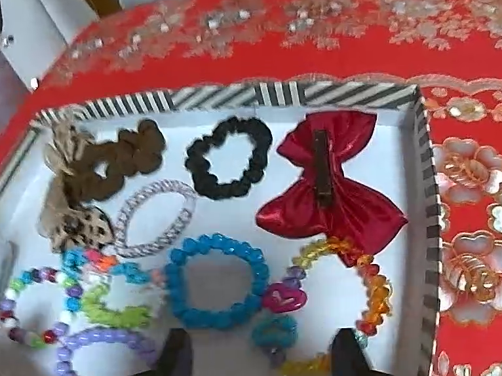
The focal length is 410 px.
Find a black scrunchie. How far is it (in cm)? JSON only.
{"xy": [252, 128], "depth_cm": 27.1}
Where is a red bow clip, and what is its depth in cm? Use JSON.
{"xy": [350, 211], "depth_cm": 22.0}
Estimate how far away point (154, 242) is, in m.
0.25
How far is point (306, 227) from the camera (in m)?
0.23
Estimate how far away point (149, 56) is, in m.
0.41
